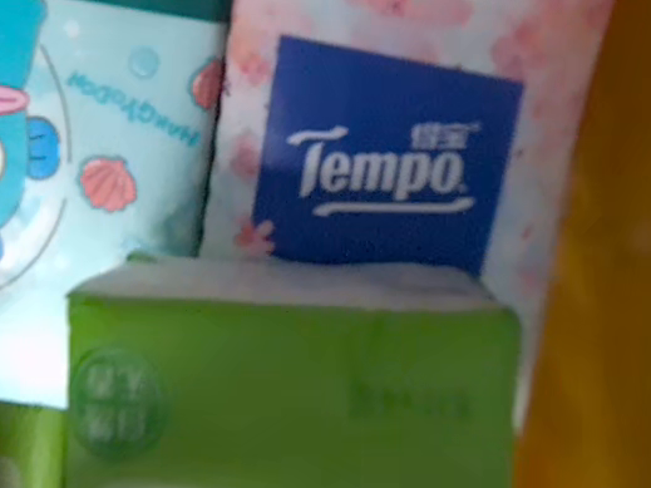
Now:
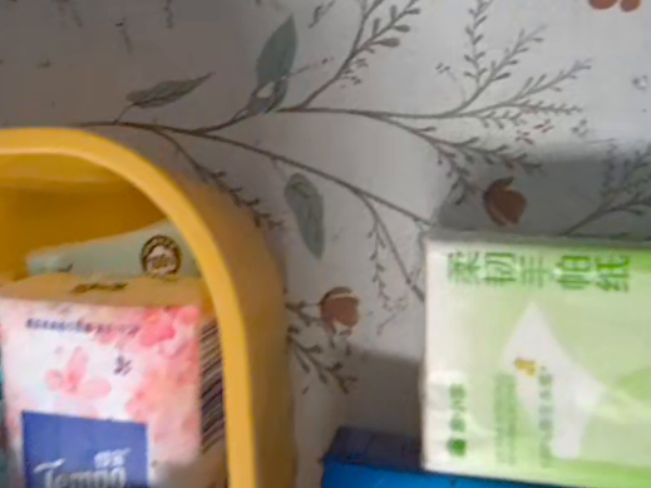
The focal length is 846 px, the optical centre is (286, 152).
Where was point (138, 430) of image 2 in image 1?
[506, 94]
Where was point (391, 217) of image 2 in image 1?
out of view
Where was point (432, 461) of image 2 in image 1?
out of view
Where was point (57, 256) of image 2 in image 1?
out of view
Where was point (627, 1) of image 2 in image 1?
out of view
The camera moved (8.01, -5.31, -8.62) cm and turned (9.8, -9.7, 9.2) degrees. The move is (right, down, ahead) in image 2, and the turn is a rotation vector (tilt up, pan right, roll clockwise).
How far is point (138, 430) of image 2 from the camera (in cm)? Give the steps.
Match in image 1: (506, 94)
Lens distortion: small, but non-square pixels can throw off triangulation
Depth ≈ 19.0 cm
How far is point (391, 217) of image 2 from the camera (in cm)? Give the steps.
Match in image 1: out of view, so can't triangulate
Depth ≈ 23.2 cm
